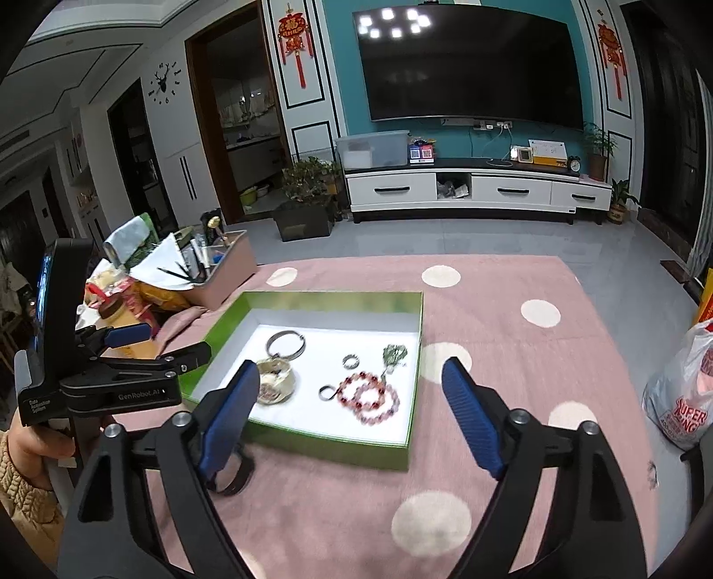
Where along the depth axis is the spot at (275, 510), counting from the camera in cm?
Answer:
Approx. 20.0 centimeters.
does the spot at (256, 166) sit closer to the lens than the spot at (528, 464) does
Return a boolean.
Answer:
False
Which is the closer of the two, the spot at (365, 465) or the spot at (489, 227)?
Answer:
The spot at (365, 465).
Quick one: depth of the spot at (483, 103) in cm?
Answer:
Approx. 143.0 centimeters.
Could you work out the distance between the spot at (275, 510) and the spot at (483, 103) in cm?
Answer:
Approx. 219.1 centimeters.
